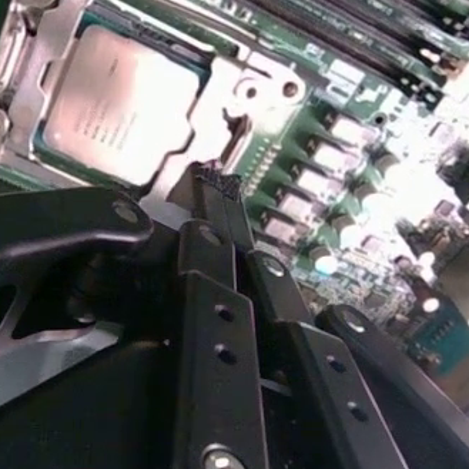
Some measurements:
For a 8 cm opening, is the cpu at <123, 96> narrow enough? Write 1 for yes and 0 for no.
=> 1
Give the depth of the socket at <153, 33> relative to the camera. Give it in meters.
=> 0.171 m
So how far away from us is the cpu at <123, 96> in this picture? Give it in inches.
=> 6.9 in
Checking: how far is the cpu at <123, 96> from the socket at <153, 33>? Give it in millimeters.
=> 21 mm
